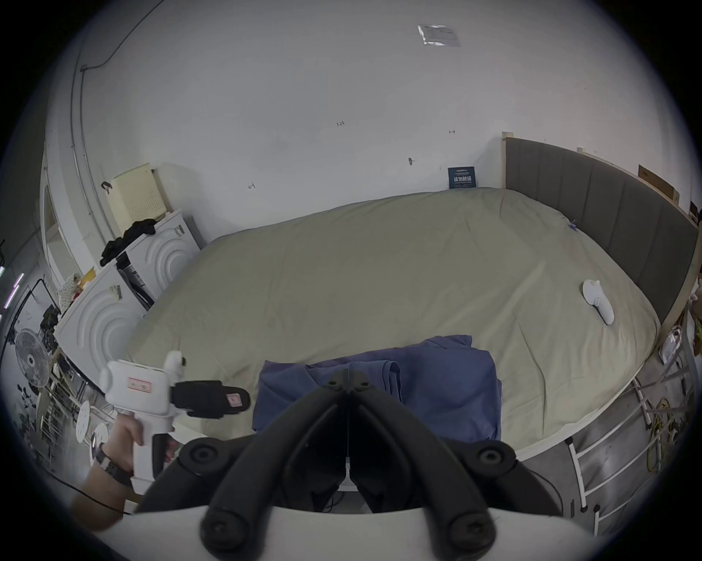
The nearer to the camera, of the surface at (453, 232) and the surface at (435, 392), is the surface at (435, 392).
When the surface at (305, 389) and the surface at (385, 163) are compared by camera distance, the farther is the surface at (385, 163).
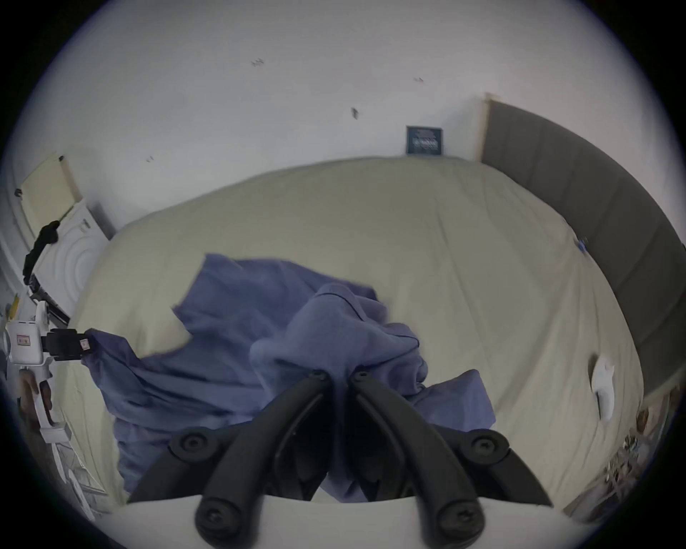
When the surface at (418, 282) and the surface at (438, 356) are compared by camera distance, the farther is the surface at (418, 282).
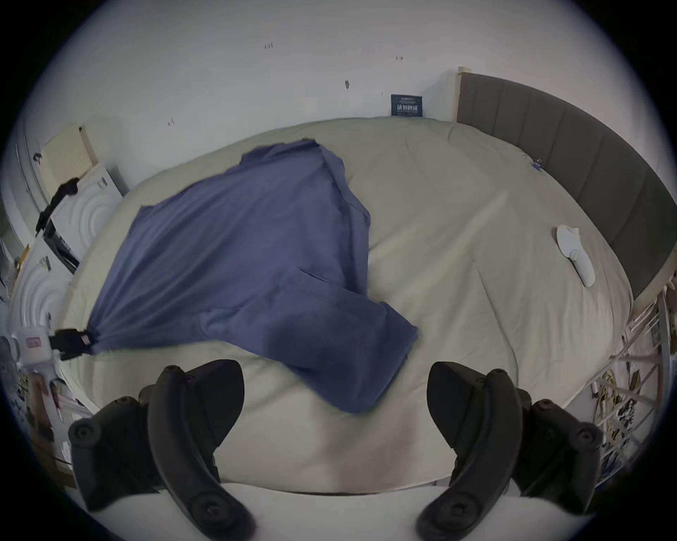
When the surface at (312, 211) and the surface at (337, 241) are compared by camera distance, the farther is the surface at (312, 211).
